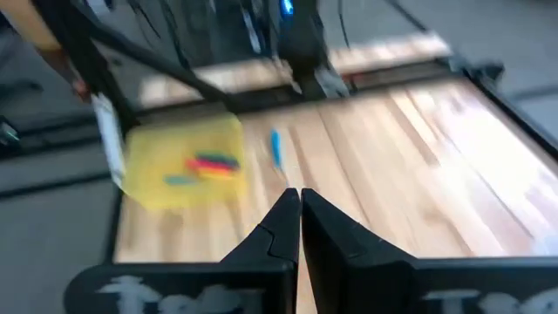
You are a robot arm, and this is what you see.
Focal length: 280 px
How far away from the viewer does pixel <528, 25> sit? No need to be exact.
2.32 m
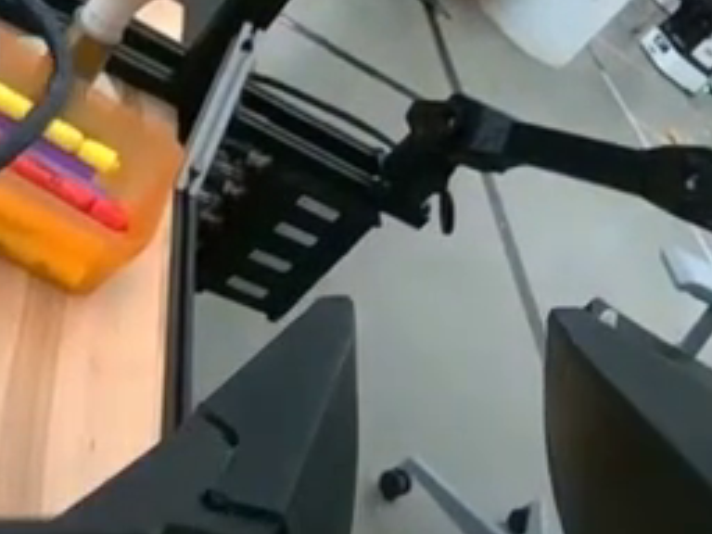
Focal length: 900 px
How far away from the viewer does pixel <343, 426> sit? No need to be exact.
0.09 m
